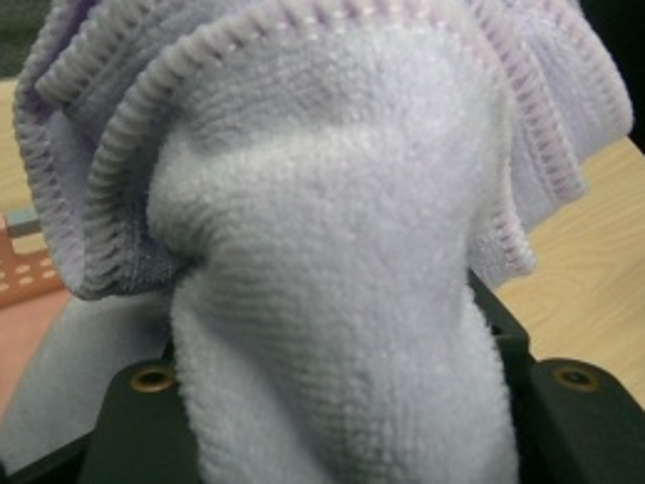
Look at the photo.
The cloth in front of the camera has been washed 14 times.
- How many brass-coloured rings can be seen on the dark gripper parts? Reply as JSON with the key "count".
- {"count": 2}
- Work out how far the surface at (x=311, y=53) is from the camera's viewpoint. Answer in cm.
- 6.6 centimeters
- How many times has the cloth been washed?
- 14 times
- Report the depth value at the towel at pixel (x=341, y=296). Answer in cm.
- 6.2 centimeters
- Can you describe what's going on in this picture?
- A pale lavender, fuzzy cloth hangs in folds close to the camera, between the dark parts of a gripper. Behind it is a light wood-grain surface, with a salmon-pink object with holes in it at the left.
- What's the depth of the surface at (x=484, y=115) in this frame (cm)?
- 7.4 centimeters
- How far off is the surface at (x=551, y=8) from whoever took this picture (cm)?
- 8.9 centimeters
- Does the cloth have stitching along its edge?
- Yes, thick stitching runs along the edge of the cloth.
